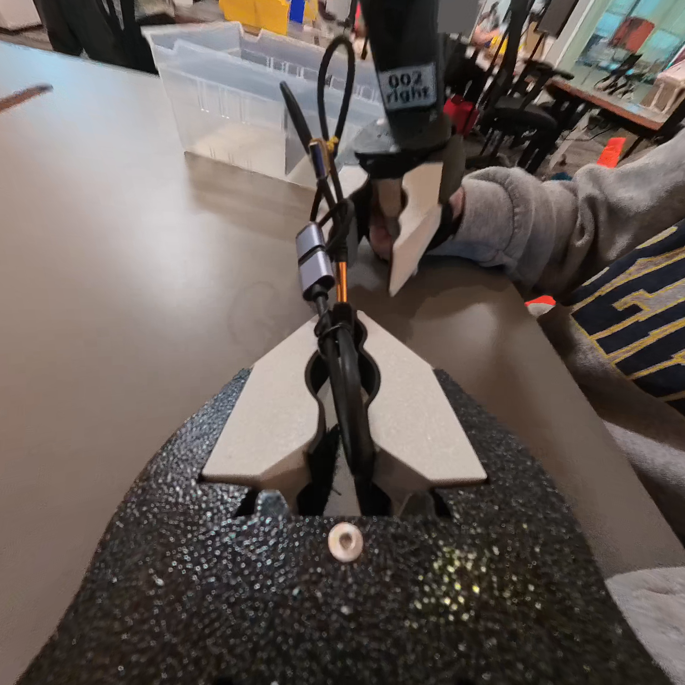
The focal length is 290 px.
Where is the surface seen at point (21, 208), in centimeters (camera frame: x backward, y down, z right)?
(-24.2, -11.3, -27.0)

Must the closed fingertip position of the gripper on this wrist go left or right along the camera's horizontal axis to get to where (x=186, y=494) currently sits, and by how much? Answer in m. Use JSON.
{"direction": "left", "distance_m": 0.033}

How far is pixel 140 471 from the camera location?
0.143 m

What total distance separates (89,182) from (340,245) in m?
0.309

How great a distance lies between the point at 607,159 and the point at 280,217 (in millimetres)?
1924

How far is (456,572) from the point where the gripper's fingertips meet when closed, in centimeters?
11.9

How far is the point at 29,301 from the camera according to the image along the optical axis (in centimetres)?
19.0

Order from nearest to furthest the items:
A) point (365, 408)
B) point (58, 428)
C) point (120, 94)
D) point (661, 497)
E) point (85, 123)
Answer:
point (365, 408)
point (58, 428)
point (661, 497)
point (85, 123)
point (120, 94)

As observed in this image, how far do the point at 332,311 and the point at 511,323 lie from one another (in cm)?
23.2

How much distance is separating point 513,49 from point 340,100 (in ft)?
8.567

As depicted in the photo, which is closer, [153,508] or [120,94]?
[153,508]

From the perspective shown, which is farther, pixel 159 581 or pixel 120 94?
pixel 120 94

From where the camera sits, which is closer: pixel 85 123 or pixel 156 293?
pixel 156 293

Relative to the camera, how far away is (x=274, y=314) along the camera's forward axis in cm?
22.4

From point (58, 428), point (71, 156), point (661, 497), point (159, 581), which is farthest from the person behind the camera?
point (71, 156)

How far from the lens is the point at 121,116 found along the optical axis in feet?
1.278

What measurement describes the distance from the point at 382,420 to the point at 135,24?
2.183 m

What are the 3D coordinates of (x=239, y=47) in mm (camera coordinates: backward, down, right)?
(-417, -428, -149)

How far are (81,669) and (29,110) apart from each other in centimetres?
56.9

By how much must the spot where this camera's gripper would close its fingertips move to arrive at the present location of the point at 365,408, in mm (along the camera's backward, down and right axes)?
(67, 35, 7)

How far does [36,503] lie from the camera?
5.05 inches

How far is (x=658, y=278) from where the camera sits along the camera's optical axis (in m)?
0.241

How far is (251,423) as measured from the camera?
0.249 ft

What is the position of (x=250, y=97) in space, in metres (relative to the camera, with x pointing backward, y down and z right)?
(-0.297, -0.253, -0.095)

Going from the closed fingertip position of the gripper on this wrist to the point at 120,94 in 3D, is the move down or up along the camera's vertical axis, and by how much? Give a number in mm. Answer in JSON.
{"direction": "up", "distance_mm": 361}

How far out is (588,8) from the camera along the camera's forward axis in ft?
14.076

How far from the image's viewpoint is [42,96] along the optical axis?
377mm
